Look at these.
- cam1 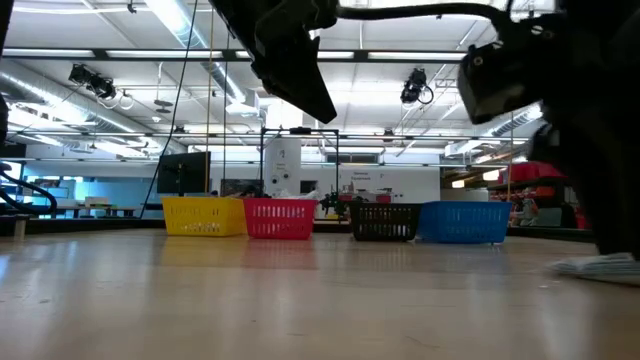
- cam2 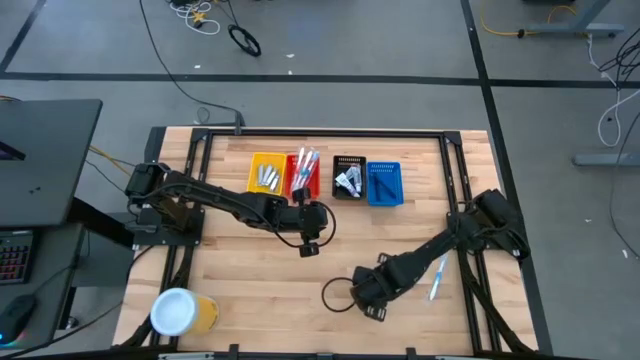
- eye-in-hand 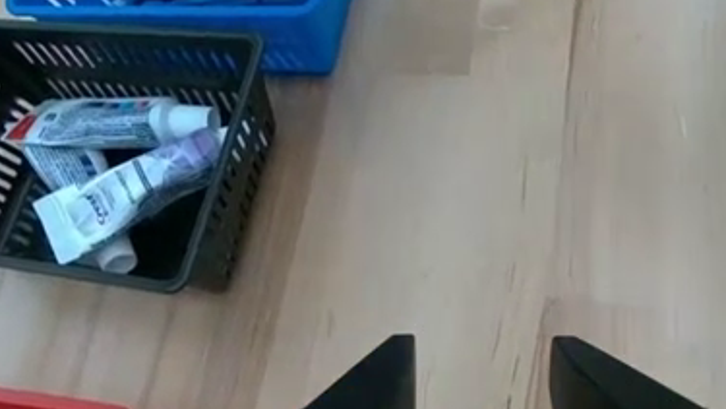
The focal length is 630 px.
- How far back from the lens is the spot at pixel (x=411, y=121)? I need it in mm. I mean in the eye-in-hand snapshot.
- Roughly 295 millimeters
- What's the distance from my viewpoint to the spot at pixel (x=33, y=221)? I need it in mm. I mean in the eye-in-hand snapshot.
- Roughly 321 millimeters
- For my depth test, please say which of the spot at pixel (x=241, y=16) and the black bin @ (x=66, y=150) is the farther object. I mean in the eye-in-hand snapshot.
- The black bin @ (x=66, y=150)
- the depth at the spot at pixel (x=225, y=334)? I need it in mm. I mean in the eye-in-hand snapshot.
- Roughly 274 millimeters
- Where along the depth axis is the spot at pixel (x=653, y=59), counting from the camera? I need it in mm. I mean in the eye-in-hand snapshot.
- Roughly 276 millimeters
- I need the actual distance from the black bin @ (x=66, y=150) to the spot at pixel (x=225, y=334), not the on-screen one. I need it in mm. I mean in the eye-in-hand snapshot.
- Roughly 119 millimeters
